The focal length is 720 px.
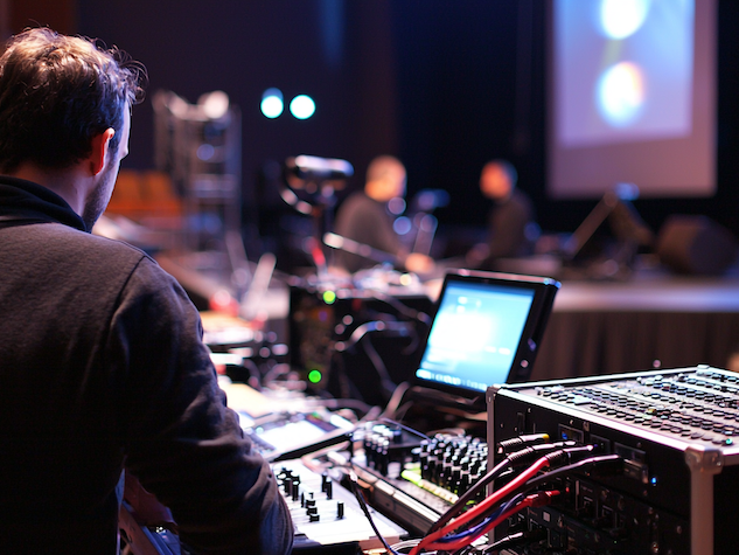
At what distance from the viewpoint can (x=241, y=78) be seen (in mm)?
11205

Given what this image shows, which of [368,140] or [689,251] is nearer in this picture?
[689,251]

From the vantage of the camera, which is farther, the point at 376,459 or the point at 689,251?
the point at 689,251

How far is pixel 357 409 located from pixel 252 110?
10041 mm

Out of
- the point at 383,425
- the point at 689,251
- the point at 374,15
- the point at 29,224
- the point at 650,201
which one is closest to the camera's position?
the point at 29,224

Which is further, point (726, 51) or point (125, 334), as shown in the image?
point (726, 51)

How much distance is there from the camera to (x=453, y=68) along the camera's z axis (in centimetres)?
1092

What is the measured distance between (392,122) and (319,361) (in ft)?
30.5

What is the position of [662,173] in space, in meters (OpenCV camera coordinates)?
(3.00, -1.07, 7.54)

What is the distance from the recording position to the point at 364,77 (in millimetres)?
11543

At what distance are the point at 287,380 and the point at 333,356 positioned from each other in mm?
300

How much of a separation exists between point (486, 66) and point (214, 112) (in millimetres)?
6379

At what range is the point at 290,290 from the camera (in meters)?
2.26

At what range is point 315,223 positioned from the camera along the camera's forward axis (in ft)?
7.59

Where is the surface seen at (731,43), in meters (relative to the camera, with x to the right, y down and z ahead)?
(3.51, -2.27, 7.19)

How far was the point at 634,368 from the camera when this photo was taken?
13.5 feet

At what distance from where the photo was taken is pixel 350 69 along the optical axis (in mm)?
11750

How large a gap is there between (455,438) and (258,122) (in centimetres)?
1057

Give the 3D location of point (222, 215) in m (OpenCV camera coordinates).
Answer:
(-1.24, -0.52, 6.01)

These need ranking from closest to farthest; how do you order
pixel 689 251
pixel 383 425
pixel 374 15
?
pixel 383 425
pixel 689 251
pixel 374 15

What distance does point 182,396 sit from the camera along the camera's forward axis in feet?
2.64

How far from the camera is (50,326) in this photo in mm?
792

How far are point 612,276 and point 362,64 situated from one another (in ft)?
22.5
